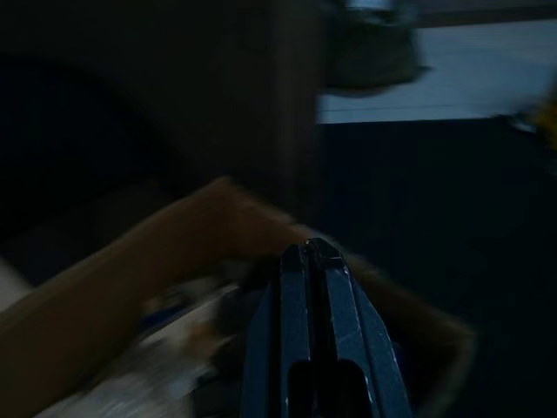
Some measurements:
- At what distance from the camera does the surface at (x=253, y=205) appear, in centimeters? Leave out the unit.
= 44.1
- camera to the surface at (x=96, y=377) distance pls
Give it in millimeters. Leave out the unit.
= 447
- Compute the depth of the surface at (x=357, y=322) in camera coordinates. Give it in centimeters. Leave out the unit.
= 7.1
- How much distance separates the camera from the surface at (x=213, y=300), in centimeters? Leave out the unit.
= 44.6
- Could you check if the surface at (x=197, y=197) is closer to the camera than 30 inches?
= yes
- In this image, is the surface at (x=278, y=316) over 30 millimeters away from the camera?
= yes
